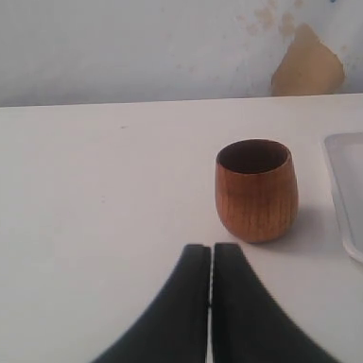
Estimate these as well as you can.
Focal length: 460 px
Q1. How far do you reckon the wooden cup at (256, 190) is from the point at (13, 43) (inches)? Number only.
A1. 23.6

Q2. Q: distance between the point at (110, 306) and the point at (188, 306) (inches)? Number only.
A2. 12.3

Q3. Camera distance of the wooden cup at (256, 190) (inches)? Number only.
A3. 15.3

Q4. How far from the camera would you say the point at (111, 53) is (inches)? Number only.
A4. 30.8

